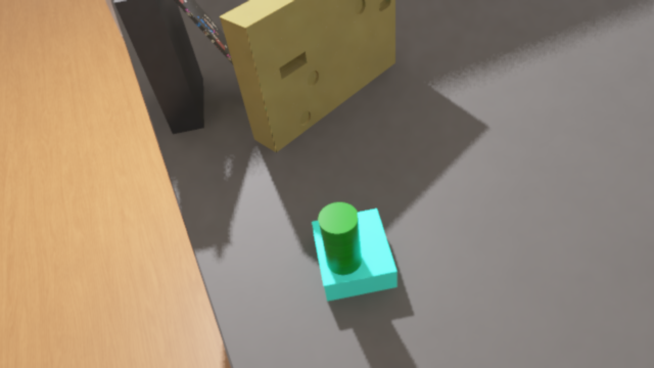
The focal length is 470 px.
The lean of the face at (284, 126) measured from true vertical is 0°.
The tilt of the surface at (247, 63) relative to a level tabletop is 90°.
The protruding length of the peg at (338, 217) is 53 millimeters.
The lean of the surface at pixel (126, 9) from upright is 0°.
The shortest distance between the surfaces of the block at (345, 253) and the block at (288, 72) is 125 millimeters.
